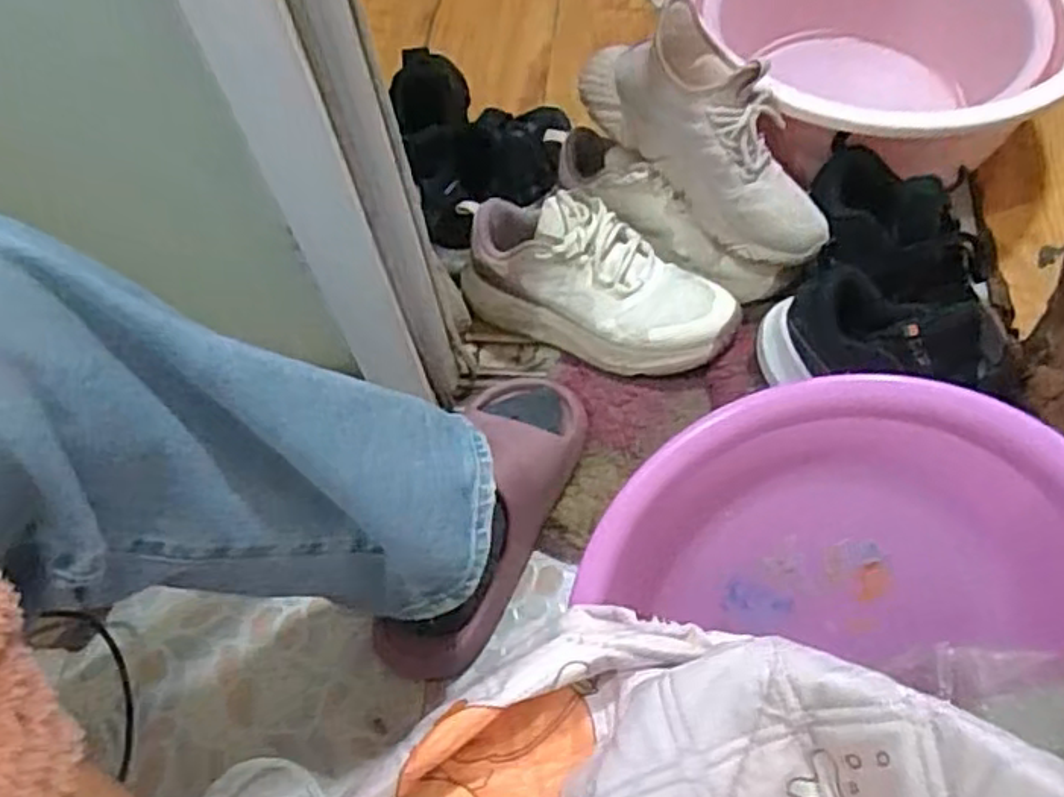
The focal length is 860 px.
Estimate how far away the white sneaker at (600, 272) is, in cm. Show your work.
Opposite edges: (471, 224), (737, 330)
Actual size parallel to the image plane ≈ 24.8 cm
Size in pixels = sqrt((737 - 471)^2 + (330 - 224)^2) = 286 px
Distance = focal length * actual size / size in pixels = 860 * 24.8 / 286 = 74.6 cm
